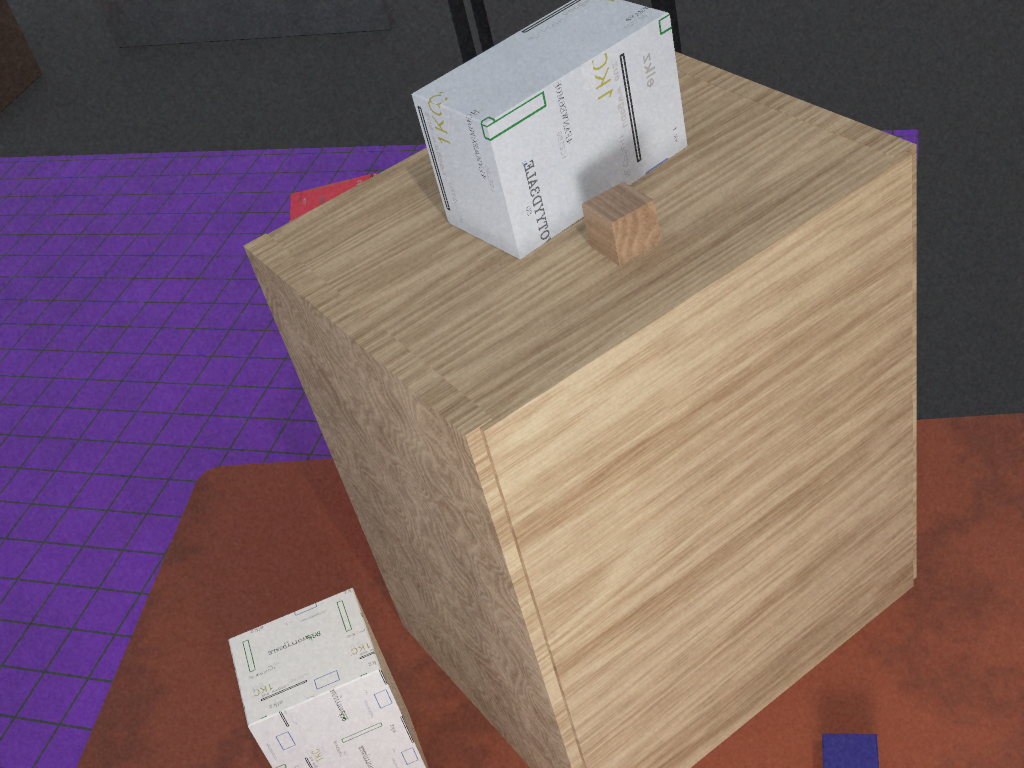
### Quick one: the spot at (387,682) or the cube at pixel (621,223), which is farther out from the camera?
the spot at (387,682)

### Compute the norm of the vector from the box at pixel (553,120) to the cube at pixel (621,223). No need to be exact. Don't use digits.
six centimetres

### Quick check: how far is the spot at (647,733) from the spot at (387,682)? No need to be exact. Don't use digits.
fifteen centimetres

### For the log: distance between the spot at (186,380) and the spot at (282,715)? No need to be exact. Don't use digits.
fifty-four centimetres

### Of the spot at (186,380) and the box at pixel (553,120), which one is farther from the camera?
the spot at (186,380)

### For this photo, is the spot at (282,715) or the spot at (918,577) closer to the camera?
the spot at (282,715)

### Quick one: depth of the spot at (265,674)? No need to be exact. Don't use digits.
seventy-one centimetres

